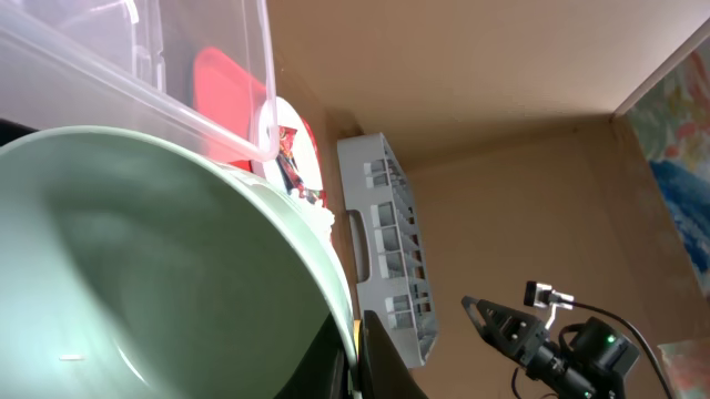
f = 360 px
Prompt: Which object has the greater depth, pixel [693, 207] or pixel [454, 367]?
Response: pixel [693, 207]

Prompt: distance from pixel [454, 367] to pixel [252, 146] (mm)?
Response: 1088 mm

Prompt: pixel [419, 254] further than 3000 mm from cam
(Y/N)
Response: N

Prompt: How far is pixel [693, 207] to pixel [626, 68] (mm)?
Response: 1332 mm

